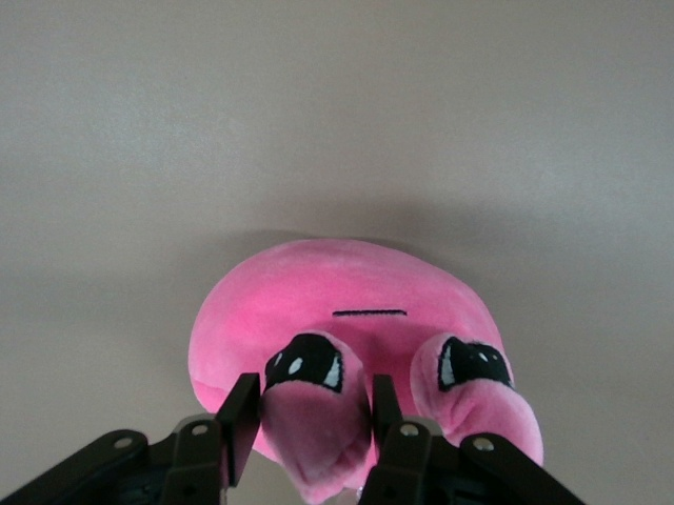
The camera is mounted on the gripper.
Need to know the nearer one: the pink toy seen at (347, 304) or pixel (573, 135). Going with the pink toy seen at (347, 304).
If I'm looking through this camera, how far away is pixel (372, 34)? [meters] Somewhere near 0.284 meters.
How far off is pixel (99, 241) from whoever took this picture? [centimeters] 29.3 centimeters or so.
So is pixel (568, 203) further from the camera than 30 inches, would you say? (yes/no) No.
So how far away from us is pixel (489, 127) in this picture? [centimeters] 30.3 centimeters.
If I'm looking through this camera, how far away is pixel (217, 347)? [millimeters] It's roughly 209 millimeters from the lens.
